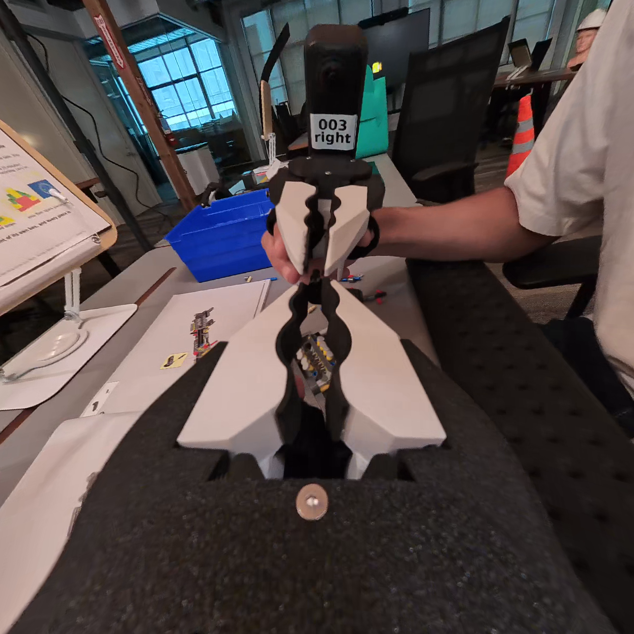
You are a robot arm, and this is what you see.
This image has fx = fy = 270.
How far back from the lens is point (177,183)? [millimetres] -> 4067 millimetres from the camera.
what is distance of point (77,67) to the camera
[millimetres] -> Approximately 4062 millimetres.
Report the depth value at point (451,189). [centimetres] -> Close to 96.8 centimetres.
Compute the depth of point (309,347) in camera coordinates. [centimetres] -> The camera is 29.7 centimetres from point (309,347).
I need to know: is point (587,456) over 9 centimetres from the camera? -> Yes
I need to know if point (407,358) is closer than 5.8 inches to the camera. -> Yes
